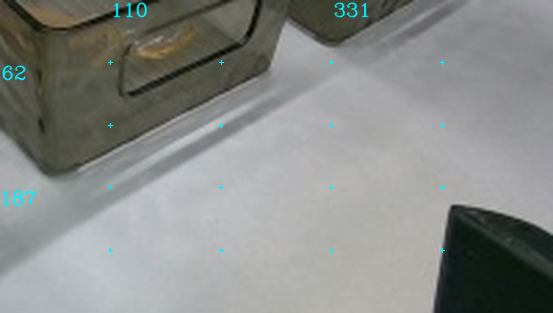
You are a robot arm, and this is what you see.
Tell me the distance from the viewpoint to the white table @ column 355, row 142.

~0.321m

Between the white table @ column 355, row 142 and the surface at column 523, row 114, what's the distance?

~0.115m

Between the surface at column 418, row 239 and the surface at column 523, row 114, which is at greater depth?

the surface at column 523, row 114

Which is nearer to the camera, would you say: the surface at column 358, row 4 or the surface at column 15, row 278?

the surface at column 15, row 278

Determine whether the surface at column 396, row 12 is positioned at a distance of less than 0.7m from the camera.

yes

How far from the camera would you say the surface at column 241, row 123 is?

~0.310m

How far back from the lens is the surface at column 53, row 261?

~0.222m

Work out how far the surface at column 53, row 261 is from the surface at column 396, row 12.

~0.296m

